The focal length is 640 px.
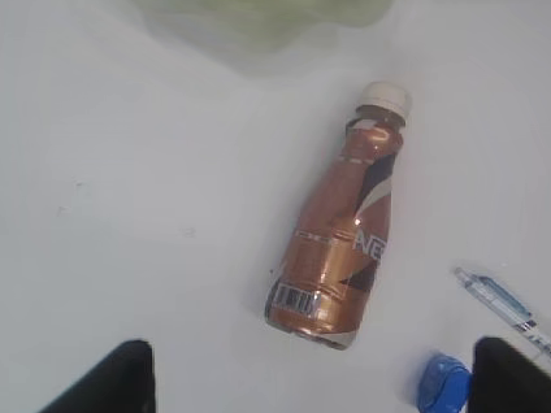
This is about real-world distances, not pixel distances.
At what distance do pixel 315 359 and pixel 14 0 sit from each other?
0.976 ft

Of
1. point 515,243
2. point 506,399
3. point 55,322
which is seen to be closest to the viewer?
point 506,399

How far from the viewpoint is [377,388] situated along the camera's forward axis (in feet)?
1.356

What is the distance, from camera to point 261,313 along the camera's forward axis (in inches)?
16.19

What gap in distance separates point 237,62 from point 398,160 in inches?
4.94

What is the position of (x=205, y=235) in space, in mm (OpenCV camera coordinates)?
(-45, 19, 413)

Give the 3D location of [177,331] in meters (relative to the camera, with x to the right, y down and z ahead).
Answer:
(-0.062, 0.079, 0.406)

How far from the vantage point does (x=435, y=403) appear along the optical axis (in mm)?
384

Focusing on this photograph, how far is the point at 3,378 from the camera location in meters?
0.394

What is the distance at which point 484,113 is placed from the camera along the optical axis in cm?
43.8

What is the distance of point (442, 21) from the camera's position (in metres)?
0.442

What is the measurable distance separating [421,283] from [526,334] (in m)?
0.078

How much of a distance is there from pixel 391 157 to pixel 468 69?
0.103m

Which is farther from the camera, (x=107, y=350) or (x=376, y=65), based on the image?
(x=376, y=65)

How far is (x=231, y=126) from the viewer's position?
0.422 metres

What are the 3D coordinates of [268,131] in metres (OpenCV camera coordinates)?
(-0.005, -0.049, 0.423)

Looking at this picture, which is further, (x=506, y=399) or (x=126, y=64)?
(x=126, y=64)

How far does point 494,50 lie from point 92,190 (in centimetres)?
28.7

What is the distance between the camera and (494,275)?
427 millimetres

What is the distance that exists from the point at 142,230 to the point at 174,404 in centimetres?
11.1

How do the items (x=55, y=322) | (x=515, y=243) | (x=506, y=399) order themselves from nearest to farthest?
(x=506, y=399)
(x=55, y=322)
(x=515, y=243)

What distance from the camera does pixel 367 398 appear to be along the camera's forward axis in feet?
1.352

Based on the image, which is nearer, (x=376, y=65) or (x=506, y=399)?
(x=506, y=399)
